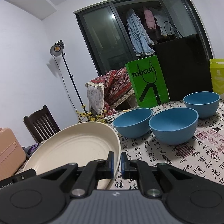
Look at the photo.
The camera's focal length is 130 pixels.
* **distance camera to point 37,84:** 1.29m
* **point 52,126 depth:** 1.27m
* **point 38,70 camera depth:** 1.39m
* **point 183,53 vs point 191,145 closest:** point 191,145
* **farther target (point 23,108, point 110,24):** point 110,24
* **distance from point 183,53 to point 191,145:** 0.46m
